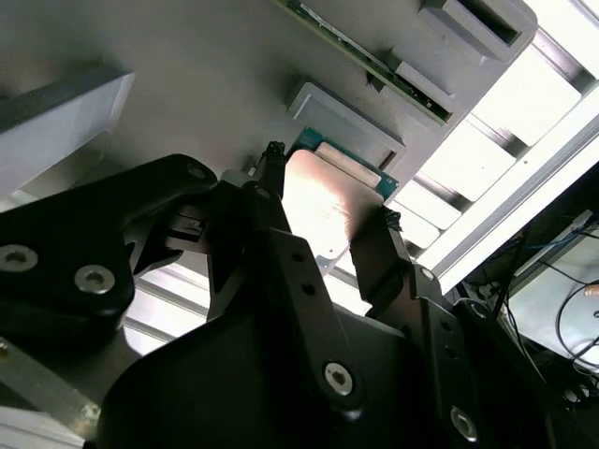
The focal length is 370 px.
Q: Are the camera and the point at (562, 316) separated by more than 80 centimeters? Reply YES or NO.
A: YES
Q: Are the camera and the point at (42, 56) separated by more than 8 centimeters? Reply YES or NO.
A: YES
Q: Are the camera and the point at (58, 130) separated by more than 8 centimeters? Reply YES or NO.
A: YES
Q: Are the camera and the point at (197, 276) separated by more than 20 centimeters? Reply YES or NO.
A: YES
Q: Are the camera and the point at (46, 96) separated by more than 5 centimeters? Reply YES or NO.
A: YES
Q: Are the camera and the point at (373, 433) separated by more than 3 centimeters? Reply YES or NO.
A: YES
